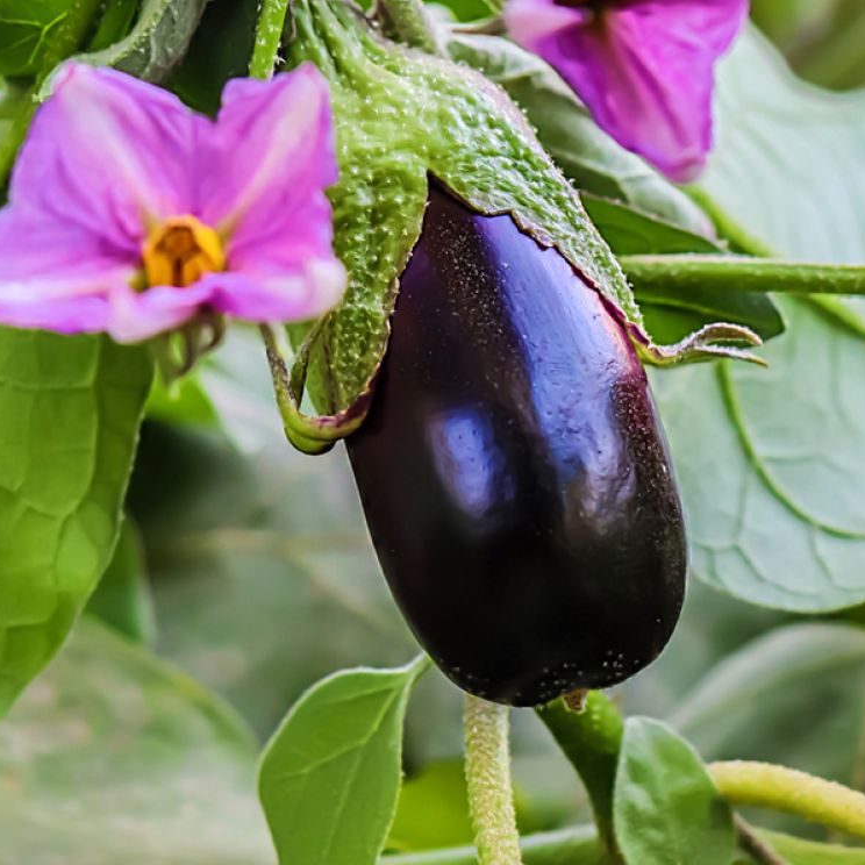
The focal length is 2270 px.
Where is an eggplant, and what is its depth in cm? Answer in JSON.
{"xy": [517, 469], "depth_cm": 23.3}
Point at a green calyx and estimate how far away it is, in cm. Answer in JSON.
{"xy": [398, 173], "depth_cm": 24.6}
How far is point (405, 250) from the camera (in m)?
0.242
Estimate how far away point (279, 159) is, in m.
0.214
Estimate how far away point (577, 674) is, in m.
0.241
